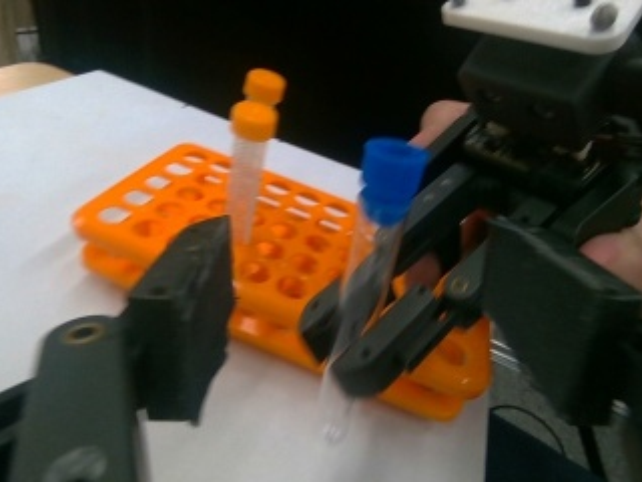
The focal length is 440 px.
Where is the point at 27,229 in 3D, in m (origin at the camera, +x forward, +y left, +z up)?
(0.290, 0.199, 0.007)

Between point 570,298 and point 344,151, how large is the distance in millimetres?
1057

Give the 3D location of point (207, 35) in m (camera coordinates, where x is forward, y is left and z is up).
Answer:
(1.148, 0.302, 0.547)

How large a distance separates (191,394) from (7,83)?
1.859 feet

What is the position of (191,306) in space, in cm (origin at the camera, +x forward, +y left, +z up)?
(7.1, 2.1, -1.1)

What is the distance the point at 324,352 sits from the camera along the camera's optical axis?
0.472 feet

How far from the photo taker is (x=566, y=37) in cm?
11.1

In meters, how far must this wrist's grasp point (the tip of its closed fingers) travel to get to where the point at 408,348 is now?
0.042

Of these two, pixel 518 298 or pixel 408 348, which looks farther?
pixel 408 348

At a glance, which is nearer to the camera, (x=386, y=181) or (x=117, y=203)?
(x=386, y=181)

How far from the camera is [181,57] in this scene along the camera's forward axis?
121.9 centimetres

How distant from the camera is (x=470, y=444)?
0.241 m

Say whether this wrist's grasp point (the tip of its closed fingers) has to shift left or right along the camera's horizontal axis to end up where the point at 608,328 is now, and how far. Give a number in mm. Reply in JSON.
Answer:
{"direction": "right", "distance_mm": 37}

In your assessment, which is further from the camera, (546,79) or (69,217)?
(69,217)

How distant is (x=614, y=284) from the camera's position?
0.069m

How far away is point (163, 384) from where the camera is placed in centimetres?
7.2

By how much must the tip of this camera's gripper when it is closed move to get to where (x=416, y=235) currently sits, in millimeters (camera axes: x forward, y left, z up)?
(49, -27, 4)

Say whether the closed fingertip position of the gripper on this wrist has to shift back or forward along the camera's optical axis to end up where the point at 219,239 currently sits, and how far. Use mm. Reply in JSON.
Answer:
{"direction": "back", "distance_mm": 22}

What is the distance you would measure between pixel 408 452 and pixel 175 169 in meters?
0.241

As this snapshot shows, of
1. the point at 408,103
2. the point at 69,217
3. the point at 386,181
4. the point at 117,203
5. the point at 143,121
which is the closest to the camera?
the point at 386,181

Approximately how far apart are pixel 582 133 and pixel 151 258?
0.204 meters

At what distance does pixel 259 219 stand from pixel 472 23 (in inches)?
7.17

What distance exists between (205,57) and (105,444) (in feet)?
4.208

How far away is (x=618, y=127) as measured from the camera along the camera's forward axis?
15.0 centimetres

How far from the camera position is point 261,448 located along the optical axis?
21.4 cm

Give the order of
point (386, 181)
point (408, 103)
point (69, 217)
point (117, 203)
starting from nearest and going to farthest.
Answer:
point (386, 181) → point (117, 203) → point (69, 217) → point (408, 103)

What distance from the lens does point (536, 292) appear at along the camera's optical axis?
3.21 inches
